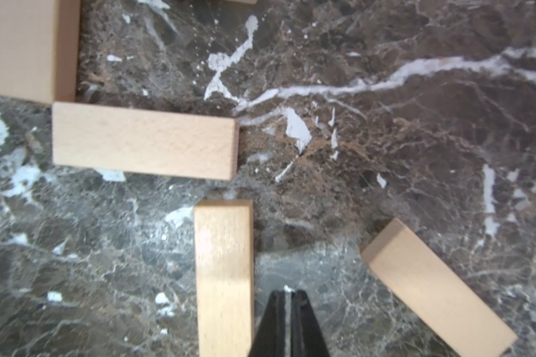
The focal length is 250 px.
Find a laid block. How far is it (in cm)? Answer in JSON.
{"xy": [150, 142], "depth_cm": 12.4}
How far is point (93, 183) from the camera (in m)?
0.143
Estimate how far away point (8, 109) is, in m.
0.138
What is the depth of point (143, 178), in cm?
14.2
